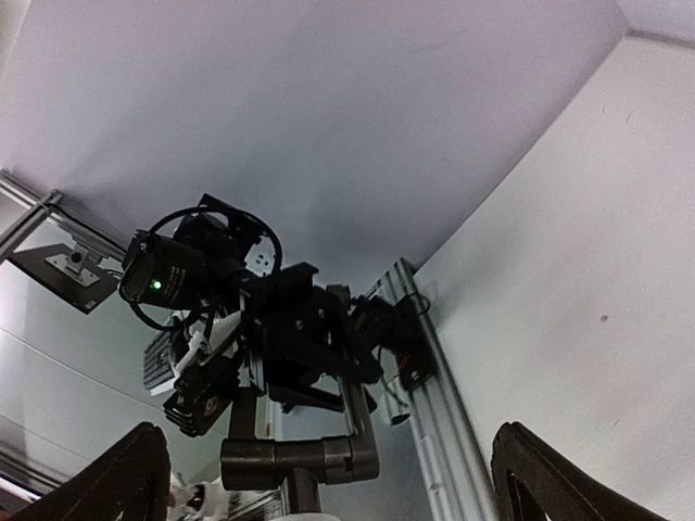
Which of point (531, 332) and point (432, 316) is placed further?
point (432, 316)

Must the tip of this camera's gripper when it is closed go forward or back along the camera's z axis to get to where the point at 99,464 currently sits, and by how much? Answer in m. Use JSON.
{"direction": "back", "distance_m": 0.027}

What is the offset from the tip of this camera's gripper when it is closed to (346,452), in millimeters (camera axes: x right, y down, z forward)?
(2, 49, 85)

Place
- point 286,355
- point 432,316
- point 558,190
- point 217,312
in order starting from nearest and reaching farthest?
point 286,355, point 217,312, point 558,190, point 432,316

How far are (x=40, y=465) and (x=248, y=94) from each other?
3263 millimetres

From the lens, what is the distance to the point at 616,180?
17.69 inches

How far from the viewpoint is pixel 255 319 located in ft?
0.813

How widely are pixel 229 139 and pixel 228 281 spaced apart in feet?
1.341

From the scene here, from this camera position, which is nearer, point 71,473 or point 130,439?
point 130,439

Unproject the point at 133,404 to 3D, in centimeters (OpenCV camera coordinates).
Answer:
(-103.2, 71.4, 158.8)

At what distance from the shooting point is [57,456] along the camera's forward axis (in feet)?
6.256

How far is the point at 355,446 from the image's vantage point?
0.598 feet

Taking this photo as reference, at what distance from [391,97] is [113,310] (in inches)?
50.06

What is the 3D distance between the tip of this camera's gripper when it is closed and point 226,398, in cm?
15.8

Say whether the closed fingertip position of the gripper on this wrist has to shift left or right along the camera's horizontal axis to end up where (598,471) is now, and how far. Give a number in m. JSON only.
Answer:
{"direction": "right", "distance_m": 0.284}

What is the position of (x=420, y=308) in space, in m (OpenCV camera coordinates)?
(0.154, 0.089, 0.694)

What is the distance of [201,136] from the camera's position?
2.005 feet

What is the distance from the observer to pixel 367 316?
591 mm

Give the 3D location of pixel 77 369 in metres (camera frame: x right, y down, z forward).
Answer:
(-1.243, 0.513, 1.430)

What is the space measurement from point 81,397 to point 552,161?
2.153 m

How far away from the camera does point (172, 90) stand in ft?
1.828

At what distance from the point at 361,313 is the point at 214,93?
0.445 metres

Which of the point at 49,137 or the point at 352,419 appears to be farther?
the point at 49,137

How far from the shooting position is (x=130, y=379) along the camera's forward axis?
1.491 meters

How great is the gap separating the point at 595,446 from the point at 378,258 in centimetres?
55.6

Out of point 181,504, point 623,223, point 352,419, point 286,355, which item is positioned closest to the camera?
point 352,419

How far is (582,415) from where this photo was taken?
0.354 meters
